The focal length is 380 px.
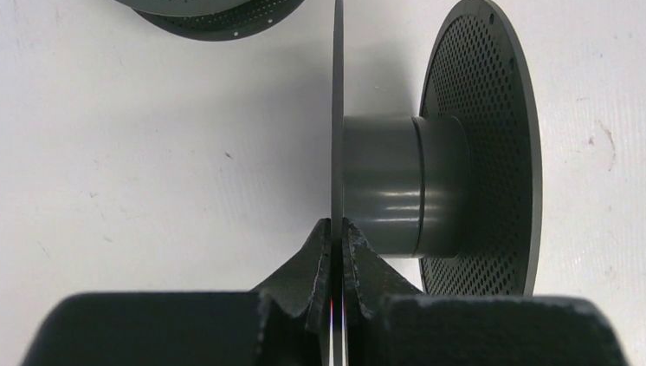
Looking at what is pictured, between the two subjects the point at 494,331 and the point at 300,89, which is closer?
the point at 494,331

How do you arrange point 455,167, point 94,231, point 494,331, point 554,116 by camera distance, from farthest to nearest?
1. point 94,231
2. point 554,116
3. point 455,167
4. point 494,331

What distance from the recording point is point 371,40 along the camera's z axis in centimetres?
30.3

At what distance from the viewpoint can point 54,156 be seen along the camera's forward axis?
330mm

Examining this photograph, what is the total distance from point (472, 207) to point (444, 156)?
0.089 feet

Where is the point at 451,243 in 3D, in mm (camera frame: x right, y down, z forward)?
(63, 30, 182)

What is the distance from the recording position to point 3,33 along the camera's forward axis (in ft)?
1.052

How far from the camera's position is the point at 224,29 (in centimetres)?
30.6

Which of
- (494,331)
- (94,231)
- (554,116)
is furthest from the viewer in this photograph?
(94,231)

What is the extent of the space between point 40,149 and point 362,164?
0.987ft

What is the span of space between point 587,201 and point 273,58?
292 mm

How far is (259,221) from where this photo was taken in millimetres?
325

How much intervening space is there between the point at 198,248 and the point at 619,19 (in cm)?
40.0

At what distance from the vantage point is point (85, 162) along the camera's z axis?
329 mm

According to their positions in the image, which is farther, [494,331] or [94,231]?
[94,231]

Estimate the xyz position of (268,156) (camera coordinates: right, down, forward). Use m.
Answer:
(-0.045, -0.022, 0.319)

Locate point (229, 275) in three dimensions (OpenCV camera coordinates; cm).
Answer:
(-8.1, 8.0, 33.2)

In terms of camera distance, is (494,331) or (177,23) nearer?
(494,331)

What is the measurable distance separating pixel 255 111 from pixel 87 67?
14.4cm

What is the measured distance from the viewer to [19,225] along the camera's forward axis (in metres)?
0.338

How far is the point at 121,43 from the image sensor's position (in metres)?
0.316

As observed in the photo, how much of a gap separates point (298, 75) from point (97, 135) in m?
0.177

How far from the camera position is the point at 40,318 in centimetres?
34.7
